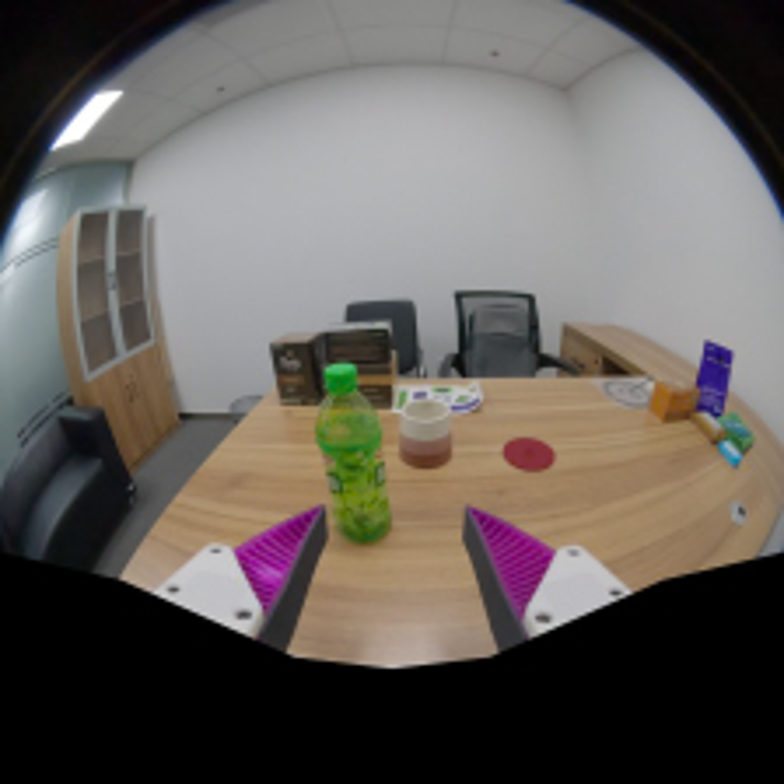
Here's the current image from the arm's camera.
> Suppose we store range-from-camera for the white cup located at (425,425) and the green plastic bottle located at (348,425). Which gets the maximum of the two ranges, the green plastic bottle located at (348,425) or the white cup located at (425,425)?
the white cup
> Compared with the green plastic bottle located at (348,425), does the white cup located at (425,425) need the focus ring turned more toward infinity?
yes
